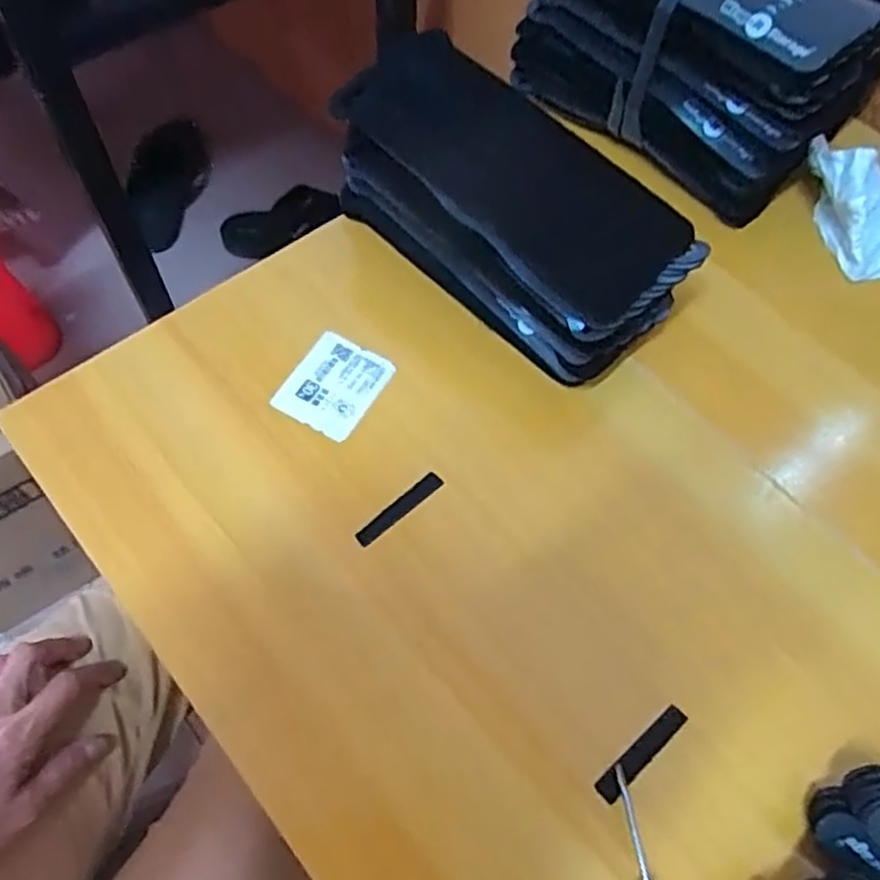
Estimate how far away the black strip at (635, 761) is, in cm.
32.6
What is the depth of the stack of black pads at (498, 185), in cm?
41.5
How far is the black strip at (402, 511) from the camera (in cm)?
37.6
